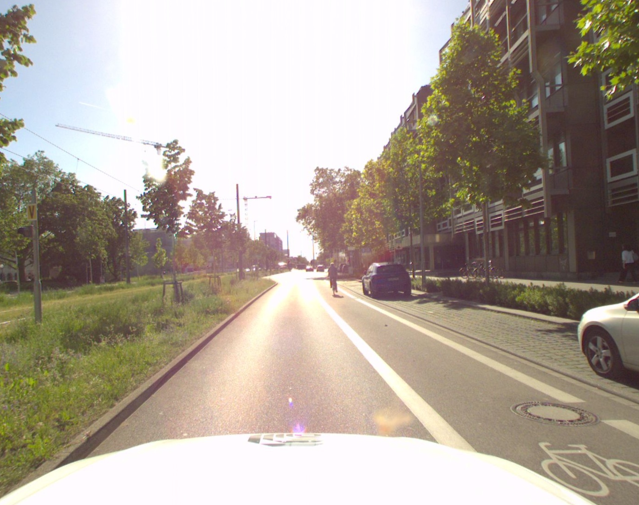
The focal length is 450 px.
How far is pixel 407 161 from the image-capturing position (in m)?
18.3

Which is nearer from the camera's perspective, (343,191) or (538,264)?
(538,264)

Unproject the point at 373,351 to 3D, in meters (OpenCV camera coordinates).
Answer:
(0.95, 1.82, 8.40)

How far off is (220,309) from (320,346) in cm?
656

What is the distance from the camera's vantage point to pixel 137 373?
20.0 feet

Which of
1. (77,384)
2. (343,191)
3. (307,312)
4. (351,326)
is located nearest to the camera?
(77,384)

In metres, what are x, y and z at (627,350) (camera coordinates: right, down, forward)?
(3.64, 1.17, 5.70)

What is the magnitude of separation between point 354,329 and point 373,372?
4.53 m

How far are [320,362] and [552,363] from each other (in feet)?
11.5

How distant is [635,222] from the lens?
22496 millimetres

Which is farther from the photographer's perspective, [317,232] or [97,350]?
[317,232]

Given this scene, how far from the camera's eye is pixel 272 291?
1241 inches

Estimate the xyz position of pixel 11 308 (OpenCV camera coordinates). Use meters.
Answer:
(-14.75, 2.66, 20.03)

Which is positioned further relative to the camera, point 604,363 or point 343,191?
point 343,191

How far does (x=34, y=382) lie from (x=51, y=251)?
73.6 meters

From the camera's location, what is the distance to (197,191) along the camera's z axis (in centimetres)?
1689

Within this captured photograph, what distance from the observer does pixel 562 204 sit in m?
23.8

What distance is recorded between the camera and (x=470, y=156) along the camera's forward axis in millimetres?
15883

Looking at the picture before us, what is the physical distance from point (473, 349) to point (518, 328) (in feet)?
8.49

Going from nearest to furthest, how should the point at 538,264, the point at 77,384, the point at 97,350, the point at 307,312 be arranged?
the point at 77,384 < the point at 97,350 < the point at 307,312 < the point at 538,264

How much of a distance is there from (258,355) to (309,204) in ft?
222

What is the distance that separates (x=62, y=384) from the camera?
5021 mm

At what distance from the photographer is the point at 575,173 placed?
22636 mm
